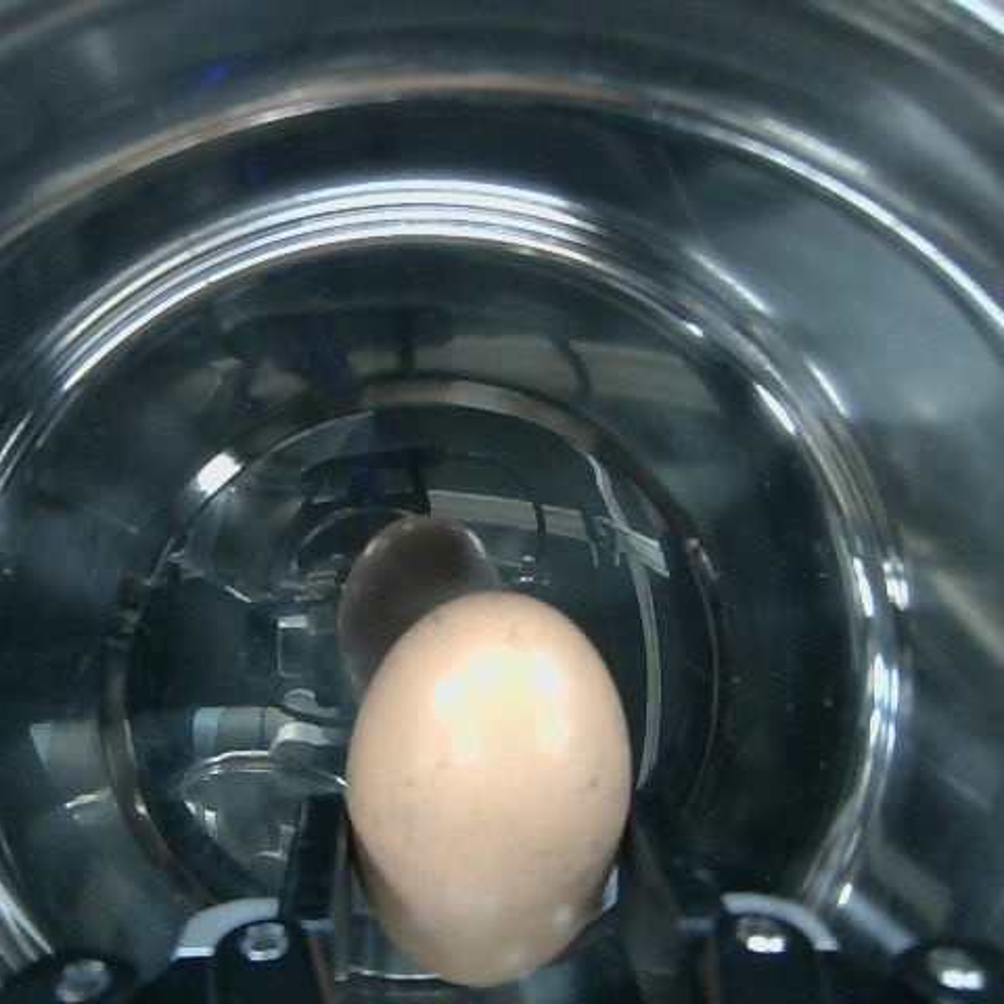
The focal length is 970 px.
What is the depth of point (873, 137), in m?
0.14
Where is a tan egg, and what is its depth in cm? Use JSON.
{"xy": [488, 768], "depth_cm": 13.0}
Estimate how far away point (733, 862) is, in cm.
20.4
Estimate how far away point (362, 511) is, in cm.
20.5
